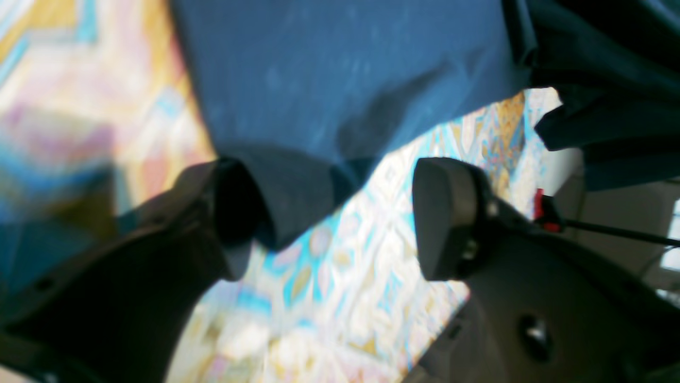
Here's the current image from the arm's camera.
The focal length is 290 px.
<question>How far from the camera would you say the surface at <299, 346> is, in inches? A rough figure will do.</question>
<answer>Around 6 inches.</answer>
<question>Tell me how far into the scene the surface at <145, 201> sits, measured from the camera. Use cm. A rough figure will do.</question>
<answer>Around 9 centimetres.</answer>
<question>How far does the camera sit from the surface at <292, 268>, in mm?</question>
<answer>Around 132 millimetres.</answer>
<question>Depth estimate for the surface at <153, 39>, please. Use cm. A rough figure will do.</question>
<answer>Around 8 centimetres.</answer>
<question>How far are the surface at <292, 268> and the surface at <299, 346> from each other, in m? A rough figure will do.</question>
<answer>Around 0.05 metres.</answer>
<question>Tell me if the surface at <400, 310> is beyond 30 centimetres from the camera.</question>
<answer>No.</answer>
